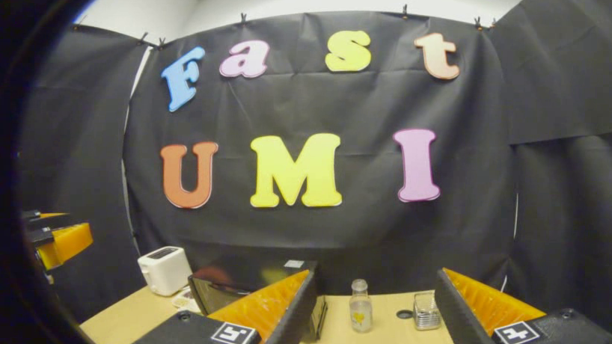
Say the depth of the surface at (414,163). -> About 0.812 meters.
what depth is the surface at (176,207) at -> The depth is 1.003 meters.
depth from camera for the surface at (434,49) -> About 0.820 meters.
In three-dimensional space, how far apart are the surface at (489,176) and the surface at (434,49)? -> roughly 0.673 meters
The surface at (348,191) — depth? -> Roughly 0.863 meters.
